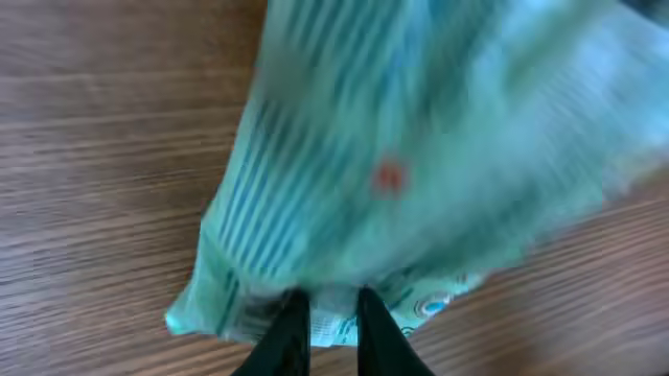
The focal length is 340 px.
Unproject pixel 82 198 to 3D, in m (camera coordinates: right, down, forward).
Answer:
(-0.059, 0.002, 0.078)

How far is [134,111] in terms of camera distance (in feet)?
0.247

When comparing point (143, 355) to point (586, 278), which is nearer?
point (143, 355)

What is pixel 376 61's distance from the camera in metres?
0.088

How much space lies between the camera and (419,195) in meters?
0.107

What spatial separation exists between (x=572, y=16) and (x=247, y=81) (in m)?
0.106

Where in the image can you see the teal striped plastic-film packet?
(417, 157)

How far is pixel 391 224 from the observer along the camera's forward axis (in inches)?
4.16

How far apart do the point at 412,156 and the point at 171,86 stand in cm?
6.7

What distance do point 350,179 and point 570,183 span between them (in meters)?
0.105

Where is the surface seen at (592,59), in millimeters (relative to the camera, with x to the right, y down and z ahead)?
(89, -45, 117)

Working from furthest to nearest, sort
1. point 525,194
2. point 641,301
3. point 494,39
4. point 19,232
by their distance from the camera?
point 641,301 > point 525,194 > point 494,39 > point 19,232

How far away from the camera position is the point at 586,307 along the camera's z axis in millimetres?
205

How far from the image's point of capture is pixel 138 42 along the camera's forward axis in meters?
0.071

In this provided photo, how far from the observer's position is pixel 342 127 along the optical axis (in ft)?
0.299

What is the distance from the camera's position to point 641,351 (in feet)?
0.906

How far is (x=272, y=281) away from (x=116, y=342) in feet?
0.157

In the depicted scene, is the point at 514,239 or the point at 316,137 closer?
the point at 316,137
